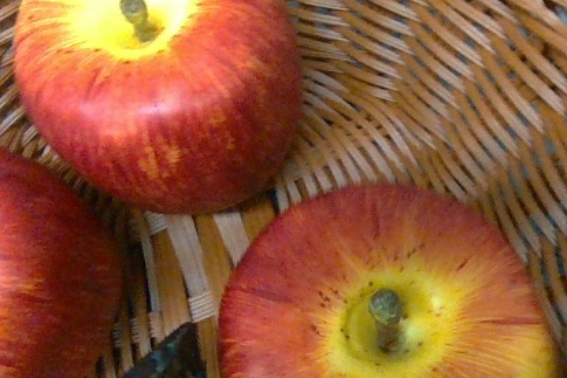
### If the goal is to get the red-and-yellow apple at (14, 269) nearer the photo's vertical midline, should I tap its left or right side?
left

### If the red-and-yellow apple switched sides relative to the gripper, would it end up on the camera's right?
yes

